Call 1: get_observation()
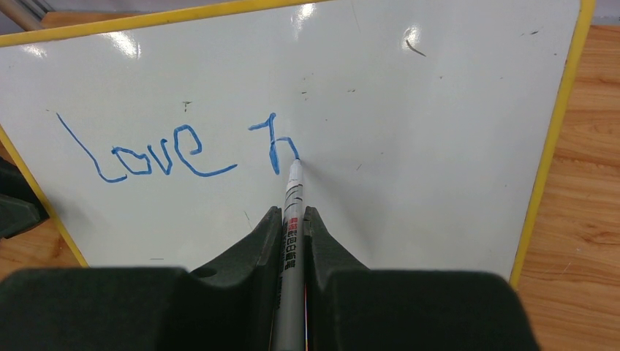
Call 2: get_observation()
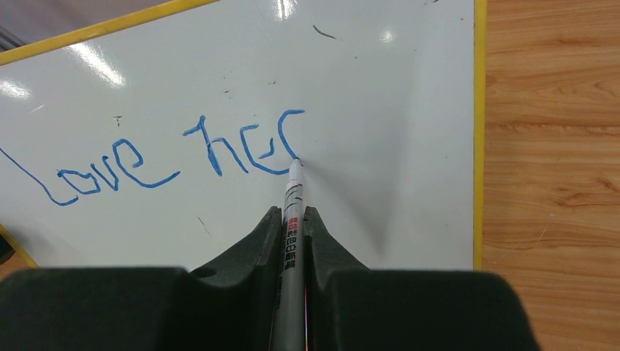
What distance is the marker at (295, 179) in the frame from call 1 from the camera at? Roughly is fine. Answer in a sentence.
Along the camera's viewing axis, the marker at (295, 179) in the frame from call 1 is 7 inches out.
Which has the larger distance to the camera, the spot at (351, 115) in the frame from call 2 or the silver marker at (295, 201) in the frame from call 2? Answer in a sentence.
Between the spot at (351, 115) in the frame from call 2 and the silver marker at (295, 201) in the frame from call 2, the greater distance from the camera belongs to the spot at (351, 115) in the frame from call 2.
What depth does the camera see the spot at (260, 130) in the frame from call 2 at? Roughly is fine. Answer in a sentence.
The spot at (260, 130) in the frame from call 2 has a depth from the camera of 7 inches.
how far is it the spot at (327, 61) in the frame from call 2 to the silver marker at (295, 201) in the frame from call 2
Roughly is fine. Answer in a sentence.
Measured point to point, the spot at (327, 61) in the frame from call 2 and the silver marker at (295, 201) in the frame from call 2 are 3 inches apart.
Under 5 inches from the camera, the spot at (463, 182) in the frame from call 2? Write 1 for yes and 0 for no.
0
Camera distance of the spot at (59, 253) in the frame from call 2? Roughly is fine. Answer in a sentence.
The depth of the spot at (59, 253) in the frame from call 2 is 10 inches.
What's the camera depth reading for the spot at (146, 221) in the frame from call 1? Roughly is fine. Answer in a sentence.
The depth at the spot at (146, 221) in the frame from call 1 is 9 inches.
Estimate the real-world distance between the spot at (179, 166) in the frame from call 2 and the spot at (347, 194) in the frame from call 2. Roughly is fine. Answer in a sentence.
The spot at (179, 166) in the frame from call 2 and the spot at (347, 194) in the frame from call 2 sit about 4 inches from each other.
